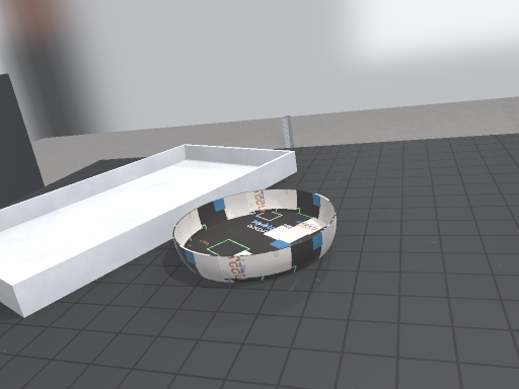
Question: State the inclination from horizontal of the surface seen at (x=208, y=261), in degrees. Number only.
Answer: 87

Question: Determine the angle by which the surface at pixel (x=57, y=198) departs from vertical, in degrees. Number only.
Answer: 0

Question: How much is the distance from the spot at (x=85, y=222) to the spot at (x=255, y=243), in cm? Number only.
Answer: 19

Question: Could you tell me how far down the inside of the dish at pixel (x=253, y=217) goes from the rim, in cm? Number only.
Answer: 2

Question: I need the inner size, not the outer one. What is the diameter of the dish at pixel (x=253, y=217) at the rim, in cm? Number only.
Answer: 12

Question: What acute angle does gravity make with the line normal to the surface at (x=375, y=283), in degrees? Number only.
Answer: 0

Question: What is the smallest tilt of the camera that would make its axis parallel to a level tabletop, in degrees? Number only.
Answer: 19

